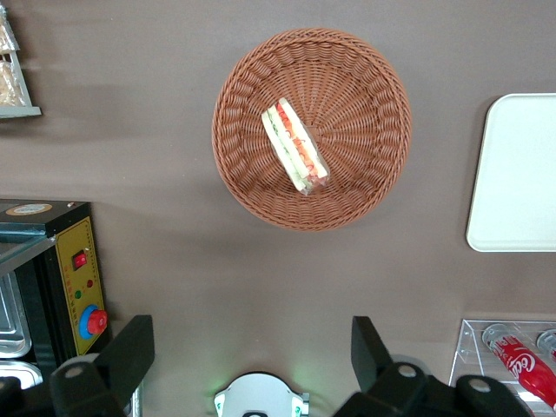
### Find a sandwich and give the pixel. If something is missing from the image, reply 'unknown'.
column 296, row 144

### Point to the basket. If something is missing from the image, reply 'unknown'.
column 364, row 187

